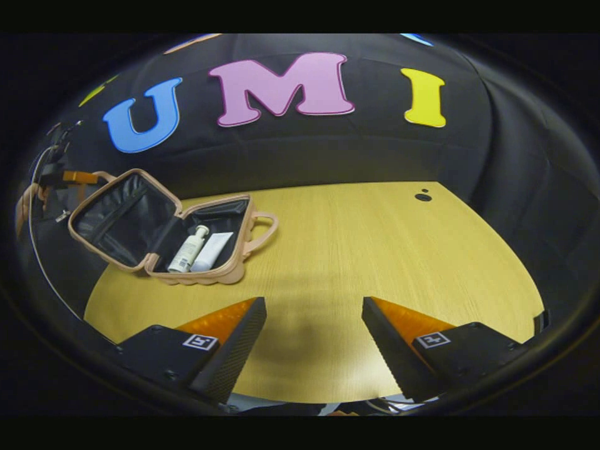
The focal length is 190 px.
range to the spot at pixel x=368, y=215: 460 mm
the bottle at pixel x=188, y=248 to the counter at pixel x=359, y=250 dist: 389 mm
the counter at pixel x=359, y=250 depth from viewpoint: 365 mm
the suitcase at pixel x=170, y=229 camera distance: 413 mm
